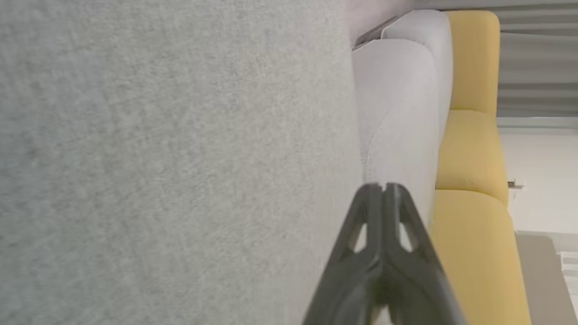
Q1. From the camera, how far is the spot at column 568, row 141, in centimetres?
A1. ~278.0 centimetres

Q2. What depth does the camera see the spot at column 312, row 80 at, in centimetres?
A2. ~27.9 centimetres

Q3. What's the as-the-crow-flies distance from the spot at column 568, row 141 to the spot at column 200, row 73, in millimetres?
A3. ~3317 millimetres

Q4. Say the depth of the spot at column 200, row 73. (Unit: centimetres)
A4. ~17.6 centimetres

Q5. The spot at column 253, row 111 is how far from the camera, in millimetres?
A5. ~210 millimetres

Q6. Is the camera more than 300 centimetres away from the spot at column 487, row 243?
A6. no

